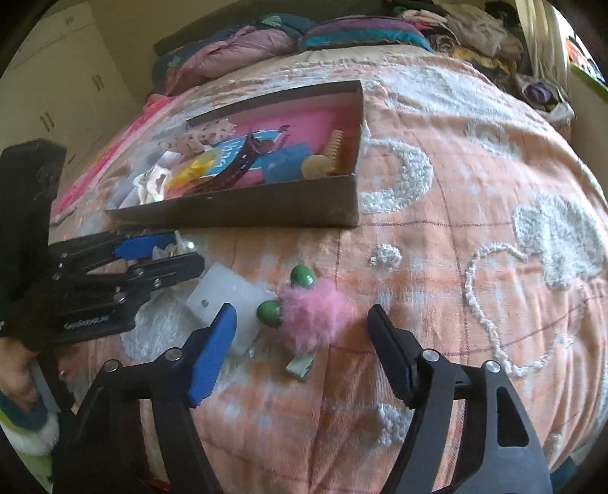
estimated depth of pixel [216, 88]: 57.2 centimeters
relative depth pixel [191, 140] wrt pixel [355, 221]: 9.9 centimeters
camera-to-pixel [418, 162] distance: 17.0 centimeters
front-most of pixel [173, 279], pixel [262, 122]: Pixel [173, 279]
